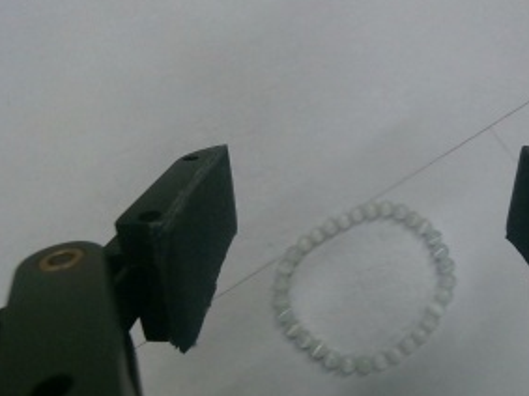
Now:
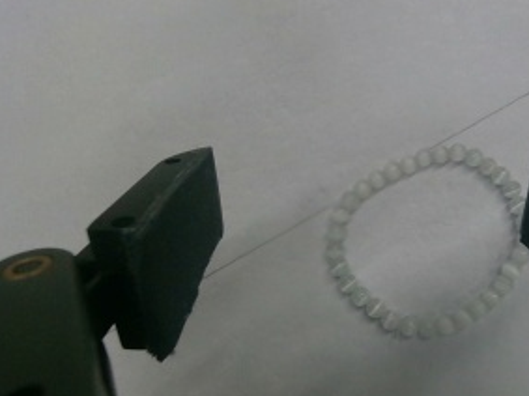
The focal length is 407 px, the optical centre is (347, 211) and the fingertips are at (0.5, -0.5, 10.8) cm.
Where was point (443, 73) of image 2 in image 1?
[373, 140]
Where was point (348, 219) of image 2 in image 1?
[292, 270]
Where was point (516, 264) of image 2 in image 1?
[441, 303]
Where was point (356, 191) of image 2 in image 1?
[298, 245]
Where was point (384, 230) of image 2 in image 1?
[324, 278]
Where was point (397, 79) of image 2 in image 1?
[333, 146]
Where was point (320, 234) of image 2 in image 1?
[268, 285]
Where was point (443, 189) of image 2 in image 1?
[376, 240]
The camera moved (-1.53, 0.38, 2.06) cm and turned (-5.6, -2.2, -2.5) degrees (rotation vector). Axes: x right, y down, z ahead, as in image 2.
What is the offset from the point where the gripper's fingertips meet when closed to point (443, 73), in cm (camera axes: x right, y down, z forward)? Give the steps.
In image 1: (373, 140)
Lens distortion: small
Without the rotation = (373, 140) rotated by (5.6, 2.2, 2.5) degrees = (394, 99)
Parallax in x = 394 − 443 = -49 px
Pixels from centre = 394 − 347 = 47 px
Depth = (focal length × move right − pixels from centre × move ahead) / parallax = (407 × (-1.53) − 47 × 2.06) / (-49) = (-622.71 − 96.82) / (-49) = -719.53 / (-49) = 14.7 cm
Right of the camera = (x − centre x) × depth / focal length = (443 − 347) × 14.7 / 407 = 3.5 cm
Down from the camera = (y − centre y) × depth / focal length = (73 − 211) × 14.7 / 407 = -5.0 cm
From the fingertips = (right, down, depth) − fingertips = (3.5, -5.0, 14.7) − (0.5, -0.5, 10.8) = (3.0, -4.5, 3.9) cm
Would closing now pinch that exact spot? no
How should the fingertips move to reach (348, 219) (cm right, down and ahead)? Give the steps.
In image 1: (292, 270)
Lens distortion: small
Without the rotation = (292, 270) rotated by (5.6, 2.2, 2.5) degrees = (307, 228)
Parallax in x = 307 − 348 = -41 px
Pixels from centre = 307 − 347 = -40 px
Depth = (focal length × move right − pixels from centre × move ahead) / parallax = (407 × (-1.53) − (-40) × 2.06) / (-41) = (-622.71 − (-82.4)) / (-41) = -540.31 / (-41) = 13.2 cm
Right of the camera = (x − centre x) × depth / focal length = (348 − 347) × 13.2 / 407 = 0.0 cm
Down from the camera = (y − centre y) × depth / focal length = (219 − 211) × 13.2 / 407 = 0.3 cm
From the fingertips = (right, down, depth) − fingertips = (0.0, 0.3, 13.2) − (0.5, -0.5, 10.8) = (-0.5, 0.8, 2.4) cm
Would closing now pinch that exact spot? no
